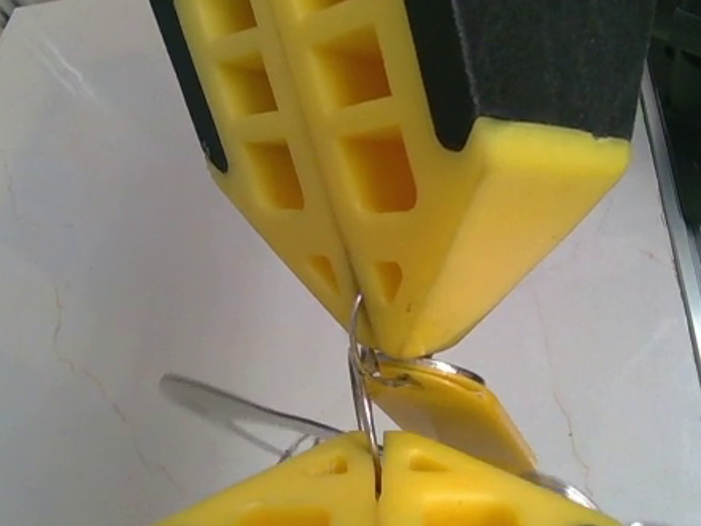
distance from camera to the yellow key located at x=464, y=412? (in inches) Somewhere near 3.8 in.
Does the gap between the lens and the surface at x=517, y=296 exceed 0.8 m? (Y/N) N
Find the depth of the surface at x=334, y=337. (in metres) The surface at x=334, y=337 sits about 0.451 m away.
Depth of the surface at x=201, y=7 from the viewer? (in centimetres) 8.2 cm or so.
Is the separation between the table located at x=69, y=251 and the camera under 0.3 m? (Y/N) N
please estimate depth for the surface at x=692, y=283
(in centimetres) The camera is 40.2 cm from the surface at x=692, y=283.
